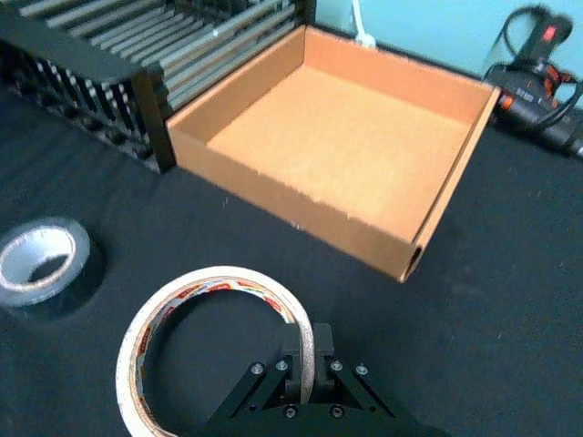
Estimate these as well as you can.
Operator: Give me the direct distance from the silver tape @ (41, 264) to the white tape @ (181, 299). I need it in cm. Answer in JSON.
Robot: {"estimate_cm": 11.4}
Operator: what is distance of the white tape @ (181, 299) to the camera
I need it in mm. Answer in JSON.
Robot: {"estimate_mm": 191}
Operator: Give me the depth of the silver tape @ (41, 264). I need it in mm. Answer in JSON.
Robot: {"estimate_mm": 232}
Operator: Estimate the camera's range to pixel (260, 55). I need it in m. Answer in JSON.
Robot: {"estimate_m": 0.327}
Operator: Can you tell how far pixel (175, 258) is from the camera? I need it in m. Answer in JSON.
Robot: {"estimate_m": 0.239}
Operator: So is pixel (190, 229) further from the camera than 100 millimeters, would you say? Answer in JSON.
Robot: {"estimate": true}
